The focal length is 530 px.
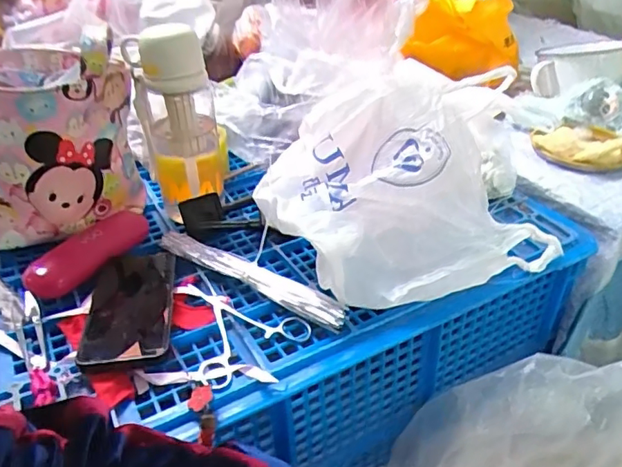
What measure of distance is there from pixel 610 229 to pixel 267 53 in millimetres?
471

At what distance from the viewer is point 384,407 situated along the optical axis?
572 mm

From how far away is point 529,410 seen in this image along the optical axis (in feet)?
1.667

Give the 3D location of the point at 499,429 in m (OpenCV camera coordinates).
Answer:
(0.181, 0.188, 0.510)

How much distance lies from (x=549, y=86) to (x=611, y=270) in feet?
1.347

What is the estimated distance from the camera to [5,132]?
1.729ft

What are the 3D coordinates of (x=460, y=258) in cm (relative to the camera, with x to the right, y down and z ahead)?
(14.6, 2.5, 51.9)

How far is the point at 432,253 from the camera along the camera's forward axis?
52.1cm

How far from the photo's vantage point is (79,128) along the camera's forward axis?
1.844 feet

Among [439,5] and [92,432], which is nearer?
[92,432]

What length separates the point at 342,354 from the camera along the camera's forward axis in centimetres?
48.4

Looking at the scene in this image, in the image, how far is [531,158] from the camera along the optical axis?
2.728 ft

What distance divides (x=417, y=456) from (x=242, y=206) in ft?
1.158

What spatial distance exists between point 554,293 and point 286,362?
13.65 inches

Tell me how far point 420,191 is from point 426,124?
6.7 cm

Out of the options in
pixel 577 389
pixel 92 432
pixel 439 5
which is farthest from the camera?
pixel 439 5

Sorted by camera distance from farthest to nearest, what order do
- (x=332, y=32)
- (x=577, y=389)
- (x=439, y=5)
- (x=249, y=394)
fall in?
(x=439, y=5)
(x=332, y=32)
(x=577, y=389)
(x=249, y=394)

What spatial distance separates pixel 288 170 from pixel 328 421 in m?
0.266

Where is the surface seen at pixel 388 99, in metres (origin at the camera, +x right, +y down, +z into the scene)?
(0.080, -0.138, 0.544)

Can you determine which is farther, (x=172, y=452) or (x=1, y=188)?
(x=1, y=188)

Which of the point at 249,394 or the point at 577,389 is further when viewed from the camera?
the point at 577,389

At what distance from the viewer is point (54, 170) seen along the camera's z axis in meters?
0.545

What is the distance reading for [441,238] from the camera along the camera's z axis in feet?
1.707
